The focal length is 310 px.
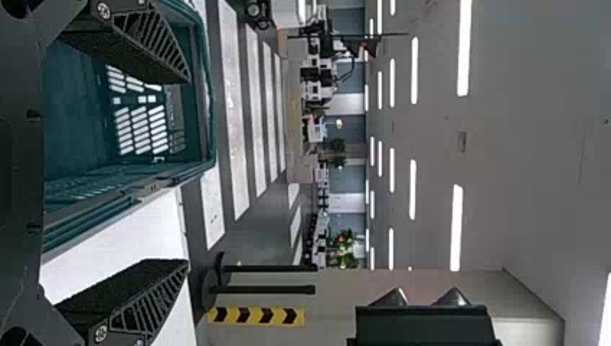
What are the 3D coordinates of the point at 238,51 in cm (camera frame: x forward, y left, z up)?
(352.1, 75.9, 136.2)

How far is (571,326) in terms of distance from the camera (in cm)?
218.9

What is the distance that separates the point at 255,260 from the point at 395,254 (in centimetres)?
511.7

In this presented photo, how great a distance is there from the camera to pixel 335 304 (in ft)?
8.49

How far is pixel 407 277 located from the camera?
296.5 cm

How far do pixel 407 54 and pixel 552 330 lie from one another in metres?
5.78

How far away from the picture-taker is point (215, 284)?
2.61 m

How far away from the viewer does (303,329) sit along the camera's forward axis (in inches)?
96.64

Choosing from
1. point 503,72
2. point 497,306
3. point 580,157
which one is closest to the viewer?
point 580,157

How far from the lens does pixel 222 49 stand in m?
3.04

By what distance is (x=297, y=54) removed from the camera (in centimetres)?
648.5

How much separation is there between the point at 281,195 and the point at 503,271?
12.991 ft

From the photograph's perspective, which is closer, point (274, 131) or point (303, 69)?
point (274, 131)

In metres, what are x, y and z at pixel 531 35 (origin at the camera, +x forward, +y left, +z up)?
(2.553, -1.858, 1.126)

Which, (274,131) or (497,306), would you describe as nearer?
(497,306)

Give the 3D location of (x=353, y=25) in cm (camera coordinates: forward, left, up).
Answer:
(1199.2, -185.1, 564.4)

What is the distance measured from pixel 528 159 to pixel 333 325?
6.972ft

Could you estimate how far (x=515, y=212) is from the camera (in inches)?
111.33

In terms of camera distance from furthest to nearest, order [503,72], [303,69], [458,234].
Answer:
[303,69] > [458,234] > [503,72]

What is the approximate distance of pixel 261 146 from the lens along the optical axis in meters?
4.49

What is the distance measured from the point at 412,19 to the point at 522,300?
17.805 feet

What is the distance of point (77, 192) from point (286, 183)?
251.31 inches

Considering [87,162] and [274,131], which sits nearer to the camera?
[87,162]
